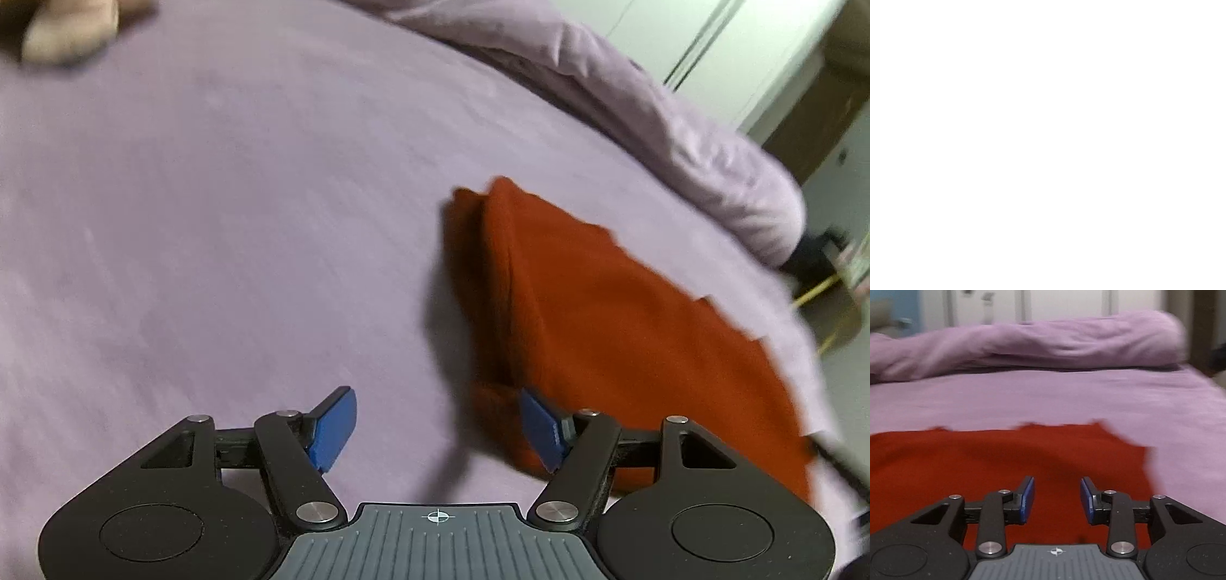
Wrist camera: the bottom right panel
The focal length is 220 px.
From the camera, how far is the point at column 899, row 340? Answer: Measured from the camera, the point at column 899, row 340 is 84.9 centimetres away.
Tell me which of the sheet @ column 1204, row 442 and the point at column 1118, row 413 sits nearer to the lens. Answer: Between the sheet @ column 1204, row 442 and the point at column 1118, row 413, the lens is nearest to the sheet @ column 1204, row 442.
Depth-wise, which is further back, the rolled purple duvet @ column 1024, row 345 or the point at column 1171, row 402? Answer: Of the rolled purple duvet @ column 1024, row 345 and the point at column 1171, row 402, the one farther from the camera is the rolled purple duvet @ column 1024, row 345.
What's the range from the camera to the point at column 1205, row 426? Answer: From the viewpoint of this photo, the point at column 1205, row 426 is 33.6 centimetres away.
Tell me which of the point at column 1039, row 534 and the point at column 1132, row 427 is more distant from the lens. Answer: Measured from the camera, the farther of the point at column 1039, row 534 and the point at column 1132, row 427 is the point at column 1132, row 427.
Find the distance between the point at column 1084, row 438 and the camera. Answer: In this image, the depth of the point at column 1084, row 438 is roughly 32.3 centimetres.
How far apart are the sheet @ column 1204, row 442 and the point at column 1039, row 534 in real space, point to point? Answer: The Euclidean distance from the sheet @ column 1204, row 442 to the point at column 1039, row 534 measures 29.1 centimetres.
